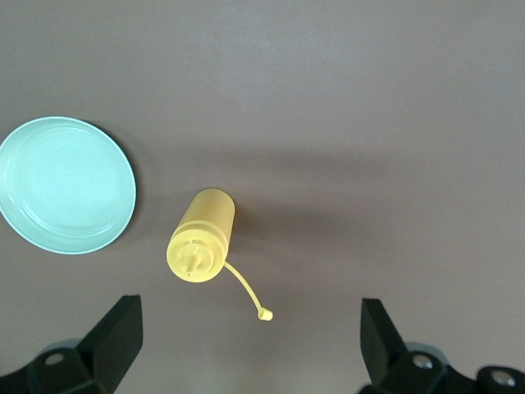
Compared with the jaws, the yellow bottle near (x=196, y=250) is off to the left.
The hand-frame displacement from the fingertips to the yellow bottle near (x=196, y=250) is 2.8 inches to the left, 1.9 inches down and 8.4 inches forward.
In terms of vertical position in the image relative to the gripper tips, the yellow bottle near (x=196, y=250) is further up.
